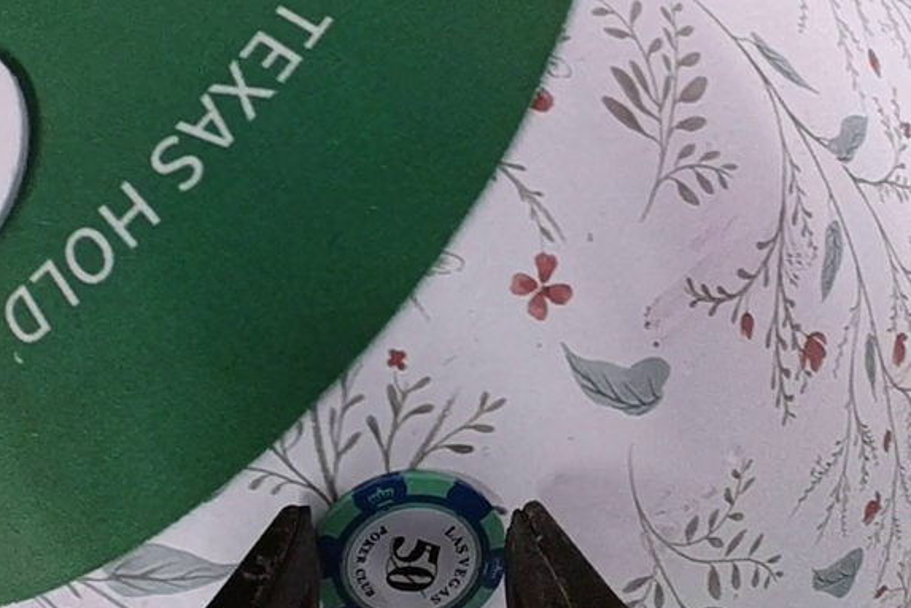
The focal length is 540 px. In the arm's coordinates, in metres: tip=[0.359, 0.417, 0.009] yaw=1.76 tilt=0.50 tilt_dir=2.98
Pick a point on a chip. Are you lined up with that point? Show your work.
Chip: pixel (410, 545)
Where the gripper would land: (409, 523)
Gap right in the picture: about 0.000 m
Gap up in the picture: about -0.004 m
Picture right, in the arm's axes = (cos(yaw), sin(yaw)) = (cos(1.76), sin(1.76)) = (-0.188, 0.982)
Picture up, in the arm's axes = (-sin(yaw), cos(yaw)) = (-0.982, -0.188)
Move = gap right * picture right + gap up * picture up = 0.000 * (-0.188, 0.982) + (-0.004) * (-0.982, -0.188) = (0.004, 0.001) m
Goal = tip + move = (0.359, 0.417) + (0.004, 0.001) = (0.363, 0.418) m
Length of the move = sqrt(0.004^2 + 0.001^2) = 0.004 m
Lined up (within 0.02 m)? 0.004 < 0.02, so yes
